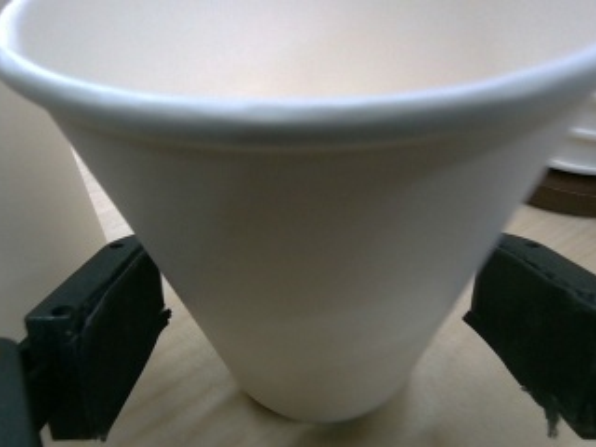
- From the camera's point of view, which is nearer: pixel (x=591, y=183) or pixel (x=2, y=135)?
- Pixel (x=2, y=135) sits closer.
- what depth is pixel (x=470, y=380) at
- 12.3 cm from the camera.
- What's the camera's distance to pixel (x=60, y=330)?
- About 6.1 cm from the camera.
- How far do you reckon pixel (x=2, y=135) is from pixel (x=587, y=265)?
- My estimate is 18.4 cm.
- What distance separates pixel (x=587, y=265) from the camera?
- It's about 15.2 cm away.
